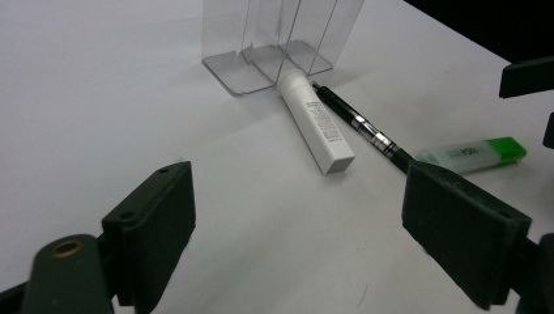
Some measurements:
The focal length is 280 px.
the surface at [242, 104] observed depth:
23 cm
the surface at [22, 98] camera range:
18 cm
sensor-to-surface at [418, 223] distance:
9 cm
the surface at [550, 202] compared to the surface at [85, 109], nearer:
the surface at [85, 109]
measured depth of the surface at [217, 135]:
20 cm
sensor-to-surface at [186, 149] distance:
19 cm
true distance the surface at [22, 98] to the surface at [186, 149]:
11 cm
